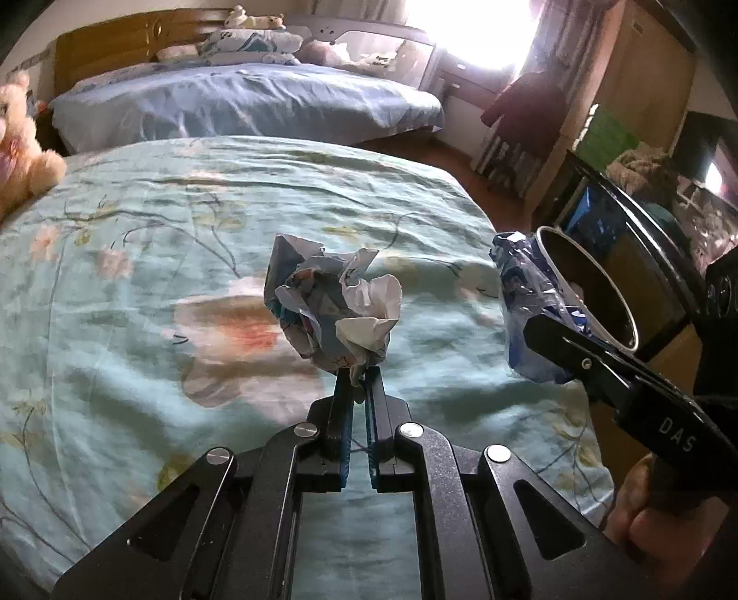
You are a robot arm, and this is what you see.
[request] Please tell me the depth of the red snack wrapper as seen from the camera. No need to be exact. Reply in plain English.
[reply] I can't spot any red snack wrapper.
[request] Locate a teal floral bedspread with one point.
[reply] [138, 258]
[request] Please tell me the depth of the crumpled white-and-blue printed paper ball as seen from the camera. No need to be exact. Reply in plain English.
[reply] Close to 10 centimetres.
